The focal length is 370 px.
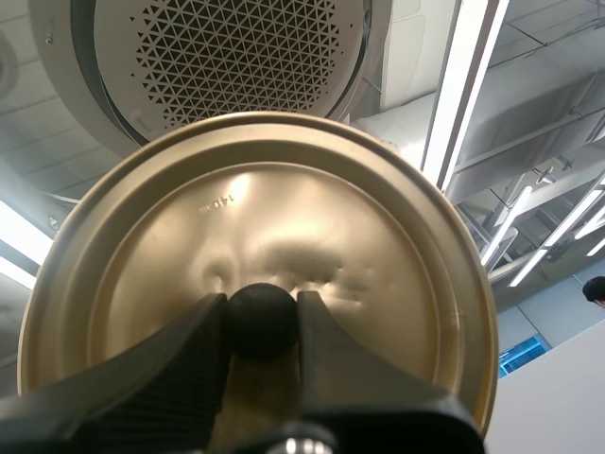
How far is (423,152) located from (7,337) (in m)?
3.443

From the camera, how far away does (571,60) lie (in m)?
2.157

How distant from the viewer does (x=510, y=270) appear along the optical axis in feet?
15.248

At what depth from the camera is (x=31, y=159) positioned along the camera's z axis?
2.239 meters

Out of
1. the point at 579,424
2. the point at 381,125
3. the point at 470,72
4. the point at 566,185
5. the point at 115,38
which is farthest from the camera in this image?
the point at 566,185

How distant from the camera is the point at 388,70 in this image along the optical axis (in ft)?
6.296

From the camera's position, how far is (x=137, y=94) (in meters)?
1.030

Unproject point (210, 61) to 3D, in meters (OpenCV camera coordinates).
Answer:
(-0.280, -0.464, 1.035)

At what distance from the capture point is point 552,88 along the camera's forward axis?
6.672ft

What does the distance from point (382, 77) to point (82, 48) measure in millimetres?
1436

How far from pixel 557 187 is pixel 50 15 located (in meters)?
3.560

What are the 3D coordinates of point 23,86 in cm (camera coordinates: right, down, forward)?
(-150.8, -73.5, 191.9)

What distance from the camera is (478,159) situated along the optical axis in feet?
7.169

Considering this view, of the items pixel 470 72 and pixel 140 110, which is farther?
pixel 470 72

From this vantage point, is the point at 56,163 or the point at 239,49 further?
the point at 56,163

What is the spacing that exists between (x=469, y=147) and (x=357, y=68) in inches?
42.34

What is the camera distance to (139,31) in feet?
3.007

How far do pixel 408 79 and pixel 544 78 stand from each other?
80.4 centimetres

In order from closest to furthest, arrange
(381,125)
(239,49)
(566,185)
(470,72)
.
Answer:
(239,49) → (470,72) → (381,125) → (566,185)

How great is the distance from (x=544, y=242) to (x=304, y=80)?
3930mm

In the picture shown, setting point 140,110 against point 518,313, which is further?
point 518,313

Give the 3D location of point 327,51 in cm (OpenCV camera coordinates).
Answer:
(5.9, -56.3, 118.1)

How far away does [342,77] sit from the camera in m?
1.293
